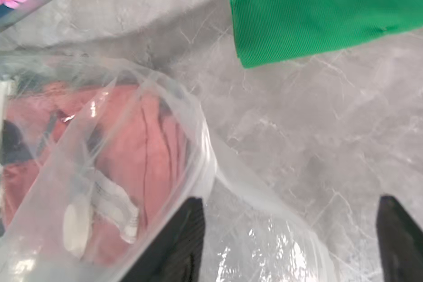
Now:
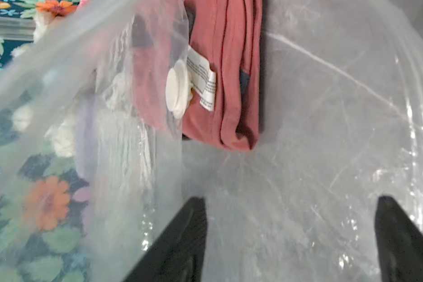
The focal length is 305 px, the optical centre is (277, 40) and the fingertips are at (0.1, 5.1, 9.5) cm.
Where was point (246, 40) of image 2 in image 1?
[171, 179]
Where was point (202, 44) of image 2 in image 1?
[115, 171]
